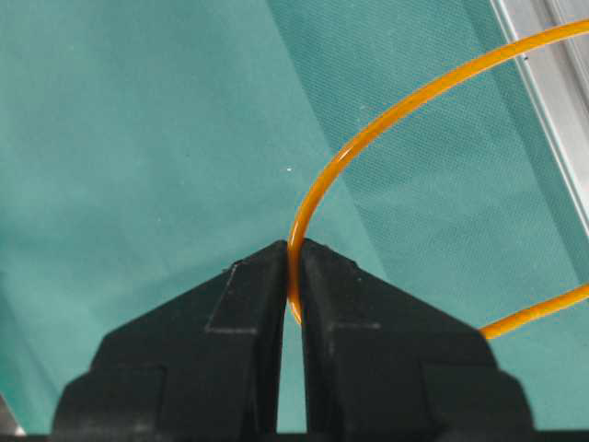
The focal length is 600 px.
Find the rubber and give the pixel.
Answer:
[405, 102]

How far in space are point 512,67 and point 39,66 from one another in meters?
0.23

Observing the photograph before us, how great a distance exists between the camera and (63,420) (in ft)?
0.21

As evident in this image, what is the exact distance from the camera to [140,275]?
1.072 feet

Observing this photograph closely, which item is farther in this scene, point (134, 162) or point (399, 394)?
point (134, 162)

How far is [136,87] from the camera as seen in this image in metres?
0.30

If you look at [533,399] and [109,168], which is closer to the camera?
[533,399]

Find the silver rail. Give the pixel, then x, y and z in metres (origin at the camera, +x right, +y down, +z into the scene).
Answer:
(552, 83), at (0.100, -0.056, 0.228)

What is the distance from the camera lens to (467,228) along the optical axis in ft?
0.90

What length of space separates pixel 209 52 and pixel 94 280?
5.60 inches

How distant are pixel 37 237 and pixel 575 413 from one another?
29.6cm

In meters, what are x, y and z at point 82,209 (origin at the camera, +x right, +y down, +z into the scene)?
(-0.113, -0.011, 0.325)

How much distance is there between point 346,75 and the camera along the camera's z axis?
0.27 m

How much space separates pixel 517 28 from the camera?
0.754ft

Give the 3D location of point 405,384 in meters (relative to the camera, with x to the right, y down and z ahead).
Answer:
(0.014, 0.018, 0.071)

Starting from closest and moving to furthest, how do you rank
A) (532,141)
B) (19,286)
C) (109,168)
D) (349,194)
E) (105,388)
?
(105,388) → (532,141) → (349,194) → (109,168) → (19,286)

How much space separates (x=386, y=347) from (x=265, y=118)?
22.1 centimetres

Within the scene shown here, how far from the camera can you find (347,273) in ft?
0.37

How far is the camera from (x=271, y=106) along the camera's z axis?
11.21 inches
